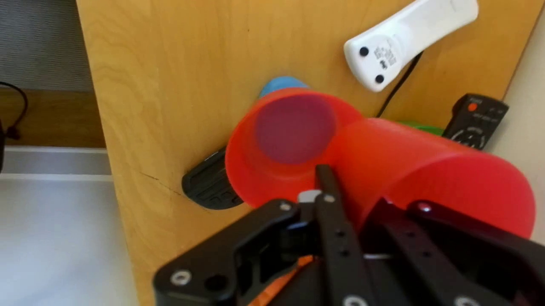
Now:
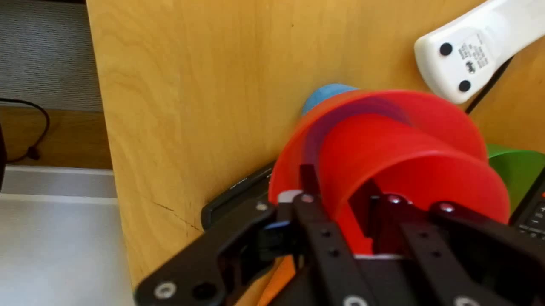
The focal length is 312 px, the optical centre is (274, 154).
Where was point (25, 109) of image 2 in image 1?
[1, 89]
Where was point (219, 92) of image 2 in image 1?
[191, 83]
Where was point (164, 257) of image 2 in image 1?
[152, 218]
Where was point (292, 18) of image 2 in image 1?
[247, 24]
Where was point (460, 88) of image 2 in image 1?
[377, 80]
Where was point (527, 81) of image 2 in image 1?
[435, 71]
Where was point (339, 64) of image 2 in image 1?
[287, 60]
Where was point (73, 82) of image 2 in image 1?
[48, 62]
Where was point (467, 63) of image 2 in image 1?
[381, 61]
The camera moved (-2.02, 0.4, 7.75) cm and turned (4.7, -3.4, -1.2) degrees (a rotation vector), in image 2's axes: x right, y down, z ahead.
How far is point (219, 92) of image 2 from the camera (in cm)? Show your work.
Same point in image 1: (191, 83)
Lens distortion: small
Corrected for the turn = (191, 83) rotated by (-4.7, 3.4, 1.2) degrees = (213, 109)
Shift in y = 109 - 92 = 17 px
Pixels from centre = 109 - 154 = -45 px
Depth = (focal length * move down - pixels from centre * move ahead) / shift = (312 * 0.4 - (-45) * 7.75) / 17 = (124.8 - (-348.75)) / 17 = 473.55 / 17 = 27.9 cm
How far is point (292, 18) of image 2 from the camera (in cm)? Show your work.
Same point in image 1: (247, 24)
Lens distortion: small
Corrected for the turn = (247, 24) rotated by (-4.7, 3.4, 1.2) degrees = (268, 53)
Shift in y = 53 - 18 = 35 px
Pixels from centre = 53 - 154 = -101 px
Depth = (focal length * move down - pixels from centre * move ahead) / shift = (312 * 0.4 - (-101) * 7.75) / 35 = (124.8 - (-782.75)) / 35 = 907.55 / 35 = 25.9 cm
